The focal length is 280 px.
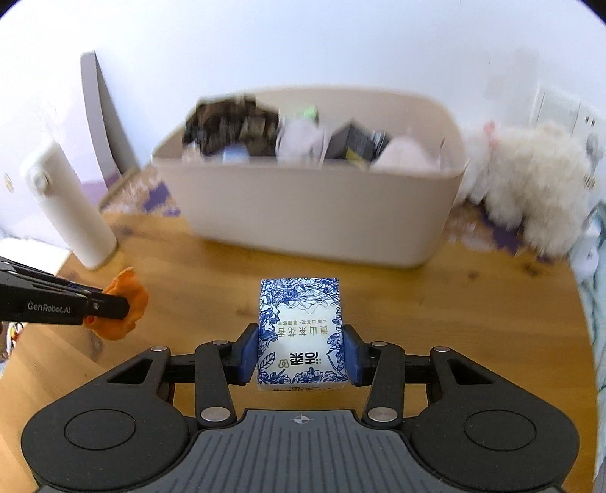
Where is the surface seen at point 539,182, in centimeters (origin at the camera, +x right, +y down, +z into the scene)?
(25.6, -9.1, 22.4)

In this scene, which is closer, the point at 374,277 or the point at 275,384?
the point at 275,384

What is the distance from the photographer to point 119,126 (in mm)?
475

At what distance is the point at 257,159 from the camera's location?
0.913 ft

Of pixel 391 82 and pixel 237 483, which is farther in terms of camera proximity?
pixel 391 82

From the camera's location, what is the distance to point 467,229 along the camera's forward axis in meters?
0.302

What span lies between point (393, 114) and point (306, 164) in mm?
213

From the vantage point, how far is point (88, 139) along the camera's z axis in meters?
0.408

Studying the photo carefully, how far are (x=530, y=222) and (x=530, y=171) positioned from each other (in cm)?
6.9

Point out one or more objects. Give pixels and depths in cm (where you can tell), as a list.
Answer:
- blue-and-white tissue pack (301, 326)
- white storage bin (314, 212): 23.0 cm
- white plush toy (530, 186): 23.7 cm
- orange cloth (138, 298)

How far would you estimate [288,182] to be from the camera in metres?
0.207

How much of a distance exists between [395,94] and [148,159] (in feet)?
1.767

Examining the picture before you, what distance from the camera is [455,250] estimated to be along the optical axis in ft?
0.932

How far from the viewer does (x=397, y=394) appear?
0.065 metres

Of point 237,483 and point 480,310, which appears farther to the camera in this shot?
point 480,310

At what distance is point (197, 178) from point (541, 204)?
1.189 feet

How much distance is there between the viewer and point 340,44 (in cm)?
30.6

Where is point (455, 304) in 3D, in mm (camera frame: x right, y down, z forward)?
(142, 39, 243)
